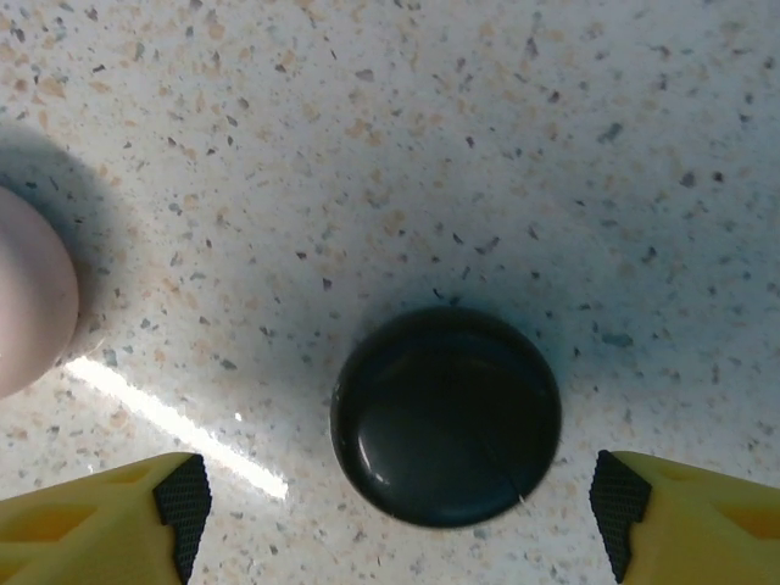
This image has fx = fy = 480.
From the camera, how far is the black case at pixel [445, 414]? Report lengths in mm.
Approx. 97 millimetres
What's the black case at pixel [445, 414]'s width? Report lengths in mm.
Approx. 48 millimetres
